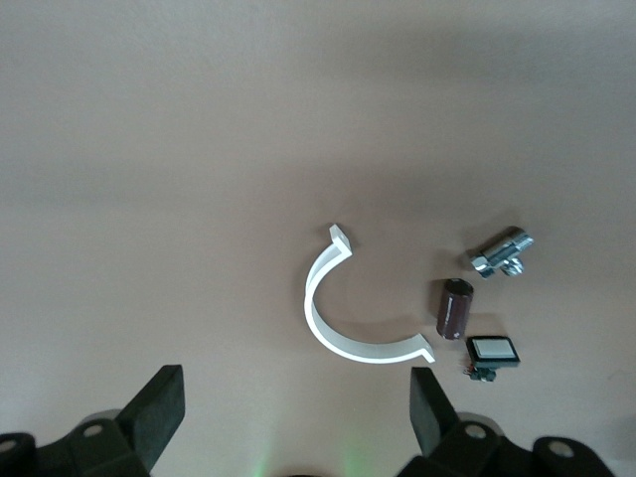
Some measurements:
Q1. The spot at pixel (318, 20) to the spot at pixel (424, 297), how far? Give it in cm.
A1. Around 28.8 centimetres.

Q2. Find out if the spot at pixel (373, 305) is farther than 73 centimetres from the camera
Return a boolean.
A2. false

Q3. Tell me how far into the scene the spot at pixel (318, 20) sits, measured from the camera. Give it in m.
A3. I'd estimate 0.292 metres.

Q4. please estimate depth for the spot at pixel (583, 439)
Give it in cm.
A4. I'd estimate 54.5 centimetres.

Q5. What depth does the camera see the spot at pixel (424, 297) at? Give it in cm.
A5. The camera is 42.2 centimetres from the spot at pixel (424, 297).

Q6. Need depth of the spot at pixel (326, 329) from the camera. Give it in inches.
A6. The camera is 17.1 inches from the spot at pixel (326, 329).

